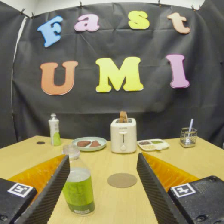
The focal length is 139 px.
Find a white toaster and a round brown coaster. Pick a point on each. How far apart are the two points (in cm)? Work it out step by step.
White toaster: pixel (123, 135), depth ≈ 60.7 cm
Round brown coaster: pixel (122, 180), depth ≈ 36.0 cm
Offset in the image plane ≈ 10.7 cm
Depth offset = 60.7 − 36.0 = 24.7 cm
Total distance = √(offset in the image plane² + depth offset²) = √(10.7² + 24.7²) = 26.9 cm
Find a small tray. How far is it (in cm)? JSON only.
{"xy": [153, 144], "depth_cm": 65.8}
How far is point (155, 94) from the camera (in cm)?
91.6
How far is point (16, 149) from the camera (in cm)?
57.8
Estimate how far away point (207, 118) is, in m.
0.852
